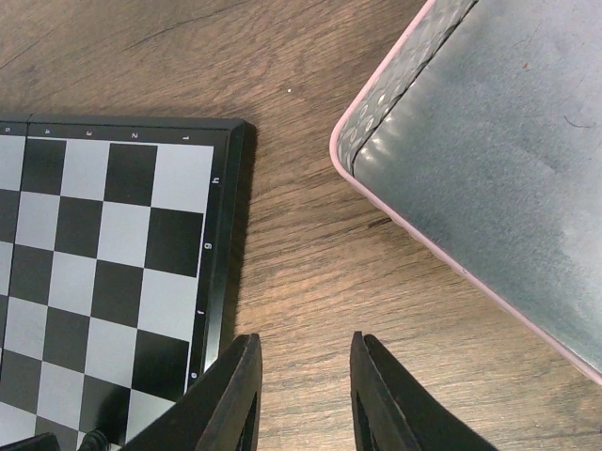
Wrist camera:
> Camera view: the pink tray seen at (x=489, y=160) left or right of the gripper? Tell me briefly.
Relative to my fingers, the pink tray seen at (x=489, y=160) is on my right.
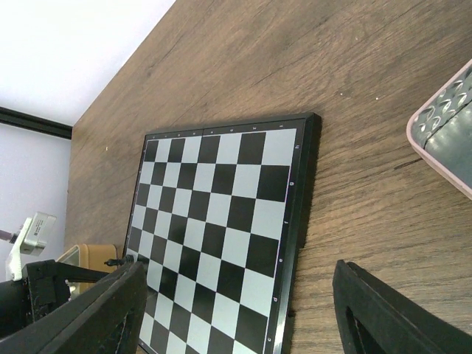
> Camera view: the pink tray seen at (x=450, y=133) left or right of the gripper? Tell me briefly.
Relative to my fingers, the pink tray seen at (x=450, y=133) is on my right.
